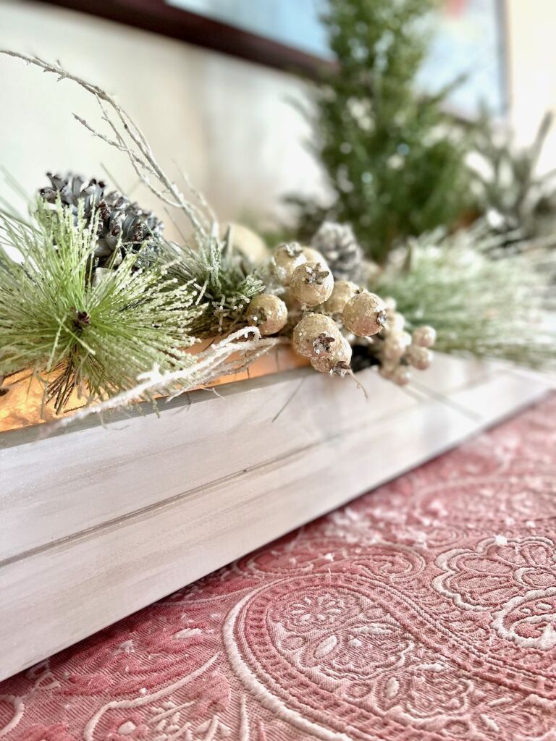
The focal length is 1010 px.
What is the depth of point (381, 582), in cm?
48.4
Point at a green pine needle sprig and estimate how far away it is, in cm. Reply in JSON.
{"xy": [216, 284], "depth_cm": 50.4}
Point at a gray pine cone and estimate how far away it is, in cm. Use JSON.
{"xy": [112, 218], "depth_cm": 48.4}
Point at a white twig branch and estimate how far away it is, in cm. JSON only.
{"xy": [185, 375], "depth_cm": 43.5}
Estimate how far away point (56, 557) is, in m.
0.433
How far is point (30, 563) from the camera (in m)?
0.425
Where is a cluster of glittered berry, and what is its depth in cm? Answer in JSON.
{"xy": [336, 318], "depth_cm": 52.5}
